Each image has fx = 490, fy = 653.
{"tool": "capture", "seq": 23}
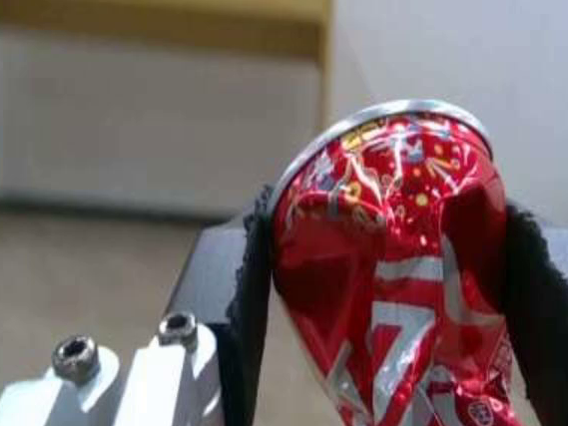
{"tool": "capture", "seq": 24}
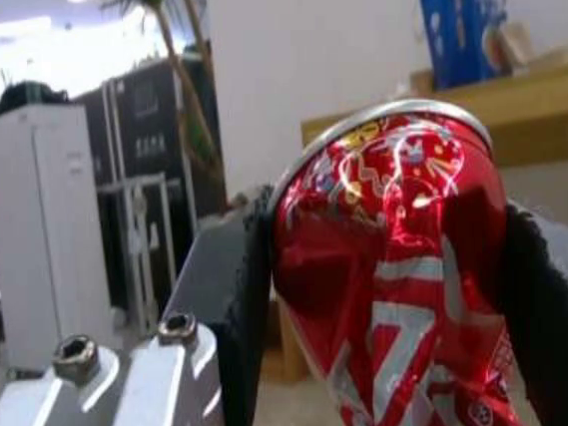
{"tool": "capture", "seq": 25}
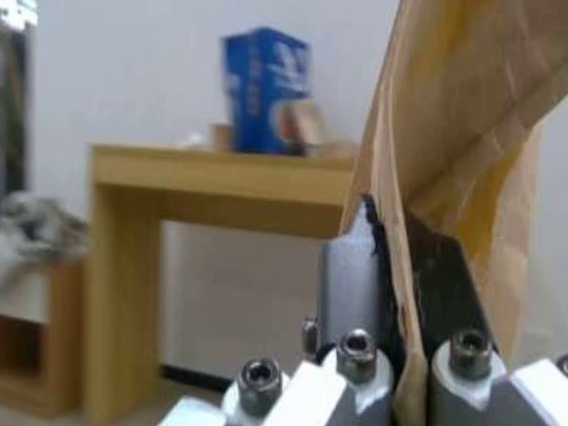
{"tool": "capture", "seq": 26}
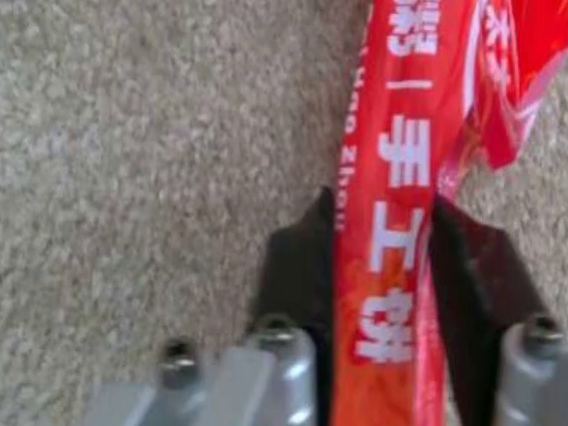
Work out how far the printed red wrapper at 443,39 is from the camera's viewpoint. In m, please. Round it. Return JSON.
{"estimate_m": 0.1}

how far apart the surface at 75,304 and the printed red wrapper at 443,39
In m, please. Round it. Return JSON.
{"estimate_m": 0.1}

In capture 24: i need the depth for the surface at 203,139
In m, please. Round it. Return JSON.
{"estimate_m": 3.4}

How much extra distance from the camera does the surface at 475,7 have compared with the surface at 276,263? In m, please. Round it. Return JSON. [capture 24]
{"estimate_m": 1.4}

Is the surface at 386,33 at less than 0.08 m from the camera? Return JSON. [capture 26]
{"estimate": false}

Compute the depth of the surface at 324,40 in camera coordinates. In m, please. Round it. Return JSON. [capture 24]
{"estimate_m": 2.4}

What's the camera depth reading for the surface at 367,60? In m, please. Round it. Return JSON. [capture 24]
{"estimate_m": 2.2}

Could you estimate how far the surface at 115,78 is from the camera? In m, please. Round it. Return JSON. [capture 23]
{"estimate_m": 2.1}

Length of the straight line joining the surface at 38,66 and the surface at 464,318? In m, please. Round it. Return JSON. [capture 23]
{"estimate_m": 2.4}

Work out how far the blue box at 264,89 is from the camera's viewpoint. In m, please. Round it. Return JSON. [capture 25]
{"estimate_m": 1.7}

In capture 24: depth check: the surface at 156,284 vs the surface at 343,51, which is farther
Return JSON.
{"estimate": "surface at 156,284"}

